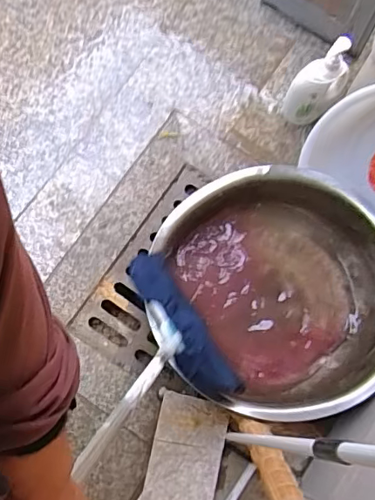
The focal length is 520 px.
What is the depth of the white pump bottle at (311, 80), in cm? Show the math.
Edge pixels: (352, 42), (280, 114)
Physical size ≈ 23.0 cm
Apparent size = √((352 − 280)² + (114 − 42)²) = 102 px
Distance = focal length × physical size / apparent size = 520 × 23.0 / 102 = 117.3 cm
